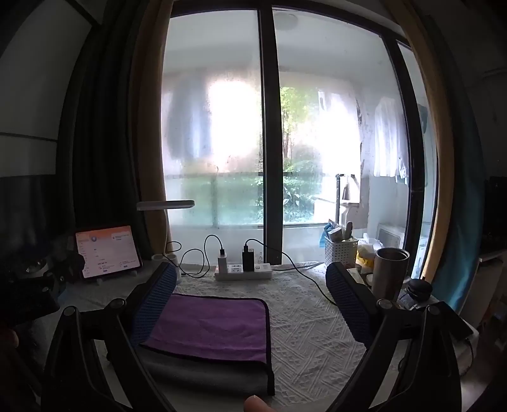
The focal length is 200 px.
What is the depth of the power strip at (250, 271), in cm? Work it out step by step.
Real size ≈ 18.6 cm
Edge pixels: (214, 272), (271, 271)
Size in the image = √((271 − 214)² + (272 − 271)²) = 57 px
Depth = focal length × real size ÷ size in the image = 200 × 18.6 ÷ 57 = 65.3 cm
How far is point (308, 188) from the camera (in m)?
0.799
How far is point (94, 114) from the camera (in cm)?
52.3
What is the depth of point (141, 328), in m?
0.065
